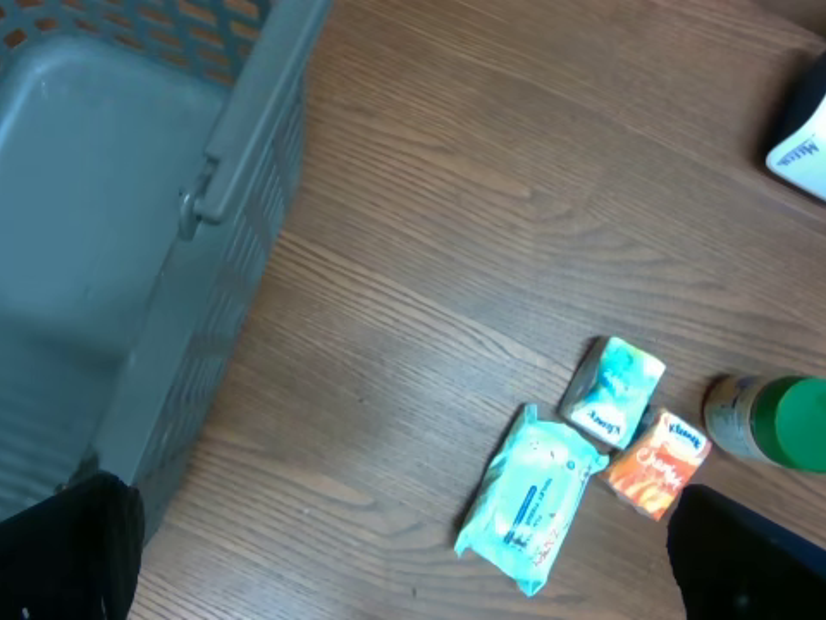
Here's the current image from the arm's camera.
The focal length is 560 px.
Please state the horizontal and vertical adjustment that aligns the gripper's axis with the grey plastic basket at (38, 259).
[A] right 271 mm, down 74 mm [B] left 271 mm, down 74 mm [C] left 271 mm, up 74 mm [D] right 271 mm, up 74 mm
B
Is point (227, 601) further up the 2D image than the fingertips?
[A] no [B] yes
A
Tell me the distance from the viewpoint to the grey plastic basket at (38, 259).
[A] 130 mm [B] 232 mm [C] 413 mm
C
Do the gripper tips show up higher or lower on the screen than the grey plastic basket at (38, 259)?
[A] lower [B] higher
A
